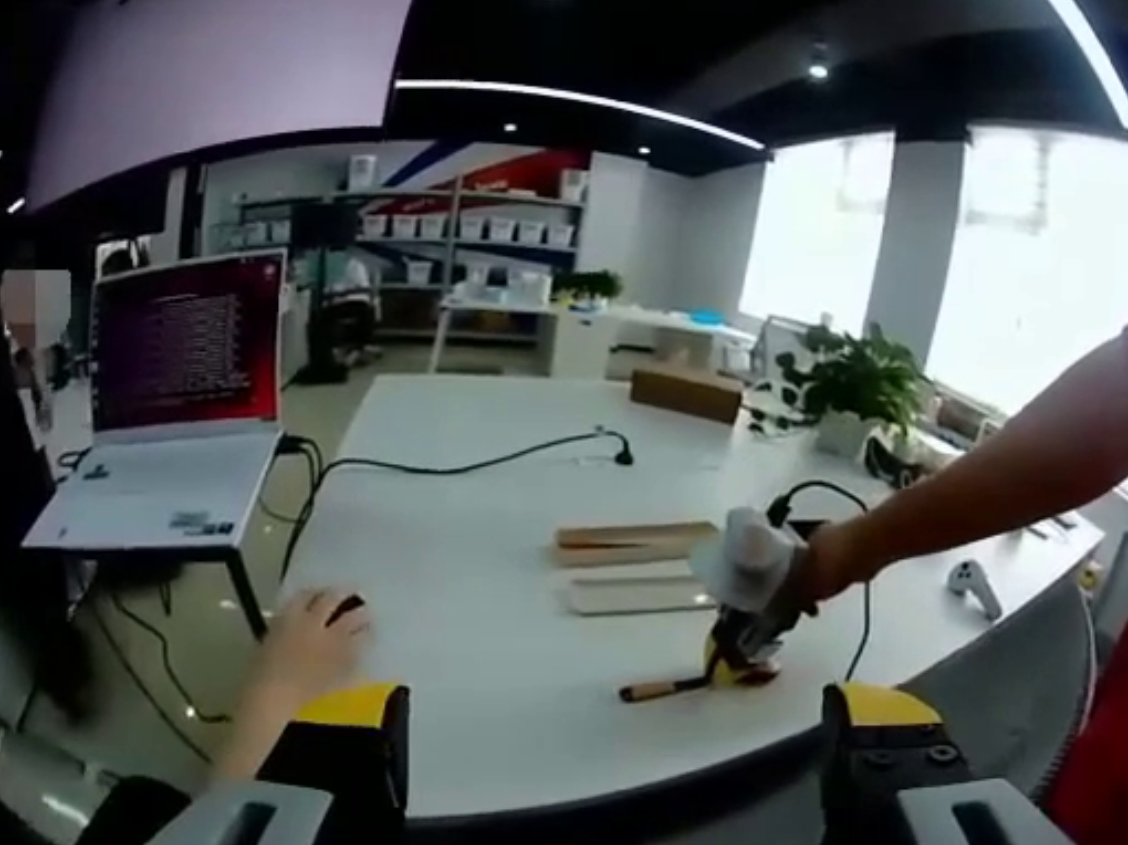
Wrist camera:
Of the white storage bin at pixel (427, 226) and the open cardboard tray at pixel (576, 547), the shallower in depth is the open cardboard tray.
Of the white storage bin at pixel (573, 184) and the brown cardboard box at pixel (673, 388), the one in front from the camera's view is the brown cardboard box.
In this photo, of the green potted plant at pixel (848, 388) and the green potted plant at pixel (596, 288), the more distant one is the green potted plant at pixel (596, 288).
